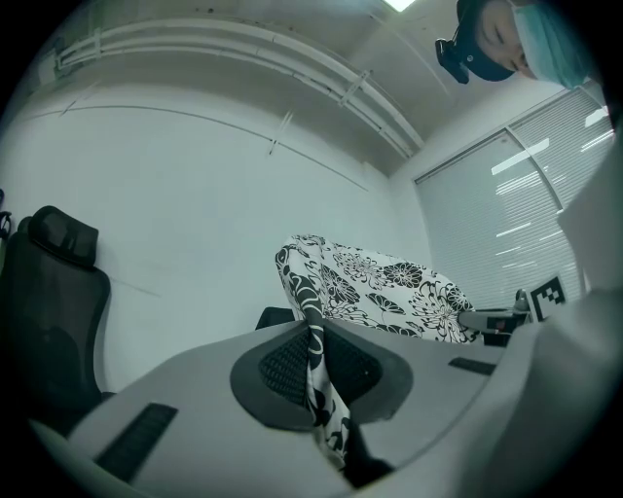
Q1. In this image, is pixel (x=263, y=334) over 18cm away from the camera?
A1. No

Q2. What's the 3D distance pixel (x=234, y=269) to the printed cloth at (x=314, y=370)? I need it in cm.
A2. 54.6

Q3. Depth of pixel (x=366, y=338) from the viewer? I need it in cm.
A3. 7.3

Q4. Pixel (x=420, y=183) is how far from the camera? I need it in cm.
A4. 110.9

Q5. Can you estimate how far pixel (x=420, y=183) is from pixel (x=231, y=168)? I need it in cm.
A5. 147.5

